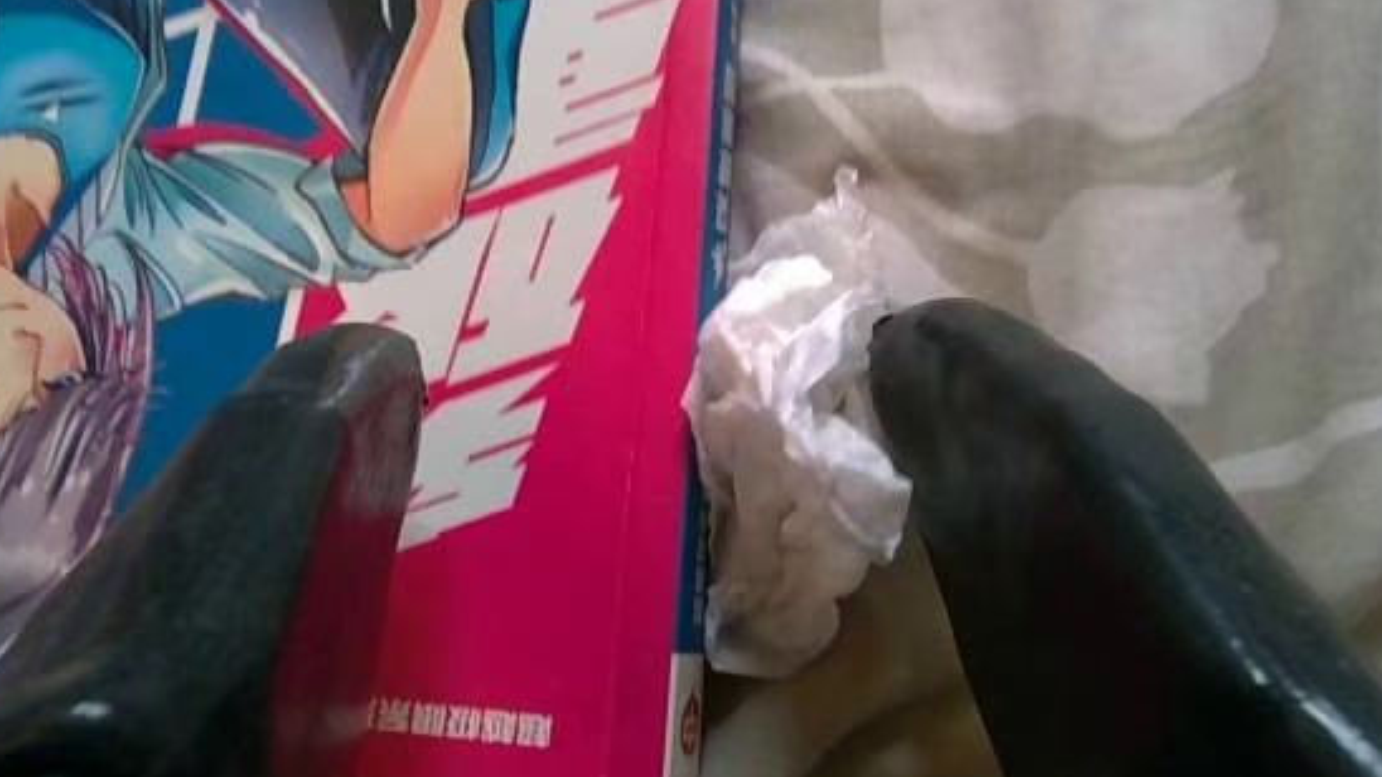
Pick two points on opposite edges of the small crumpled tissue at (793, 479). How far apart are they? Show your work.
Real span ≈ 5.5 cm
Opposite edges: (765, 676), (837, 174)
Apparent span = √((837 − 765)² + (676 − 174)²) = 507 px
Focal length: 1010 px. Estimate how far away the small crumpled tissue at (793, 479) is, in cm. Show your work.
Distance from the camera = focal length × real span ÷ apparent span = 1010 × 5.5 ÷ 507 = 11.0 cm
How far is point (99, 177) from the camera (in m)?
0.130
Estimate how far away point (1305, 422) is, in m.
0.093
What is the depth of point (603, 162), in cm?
11.6
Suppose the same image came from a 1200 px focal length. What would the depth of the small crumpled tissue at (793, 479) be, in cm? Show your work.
Distance from the camera = focal length × real span ÷ apparent span = 1200 × 5.5 ÷ 507 = 13.0 cm
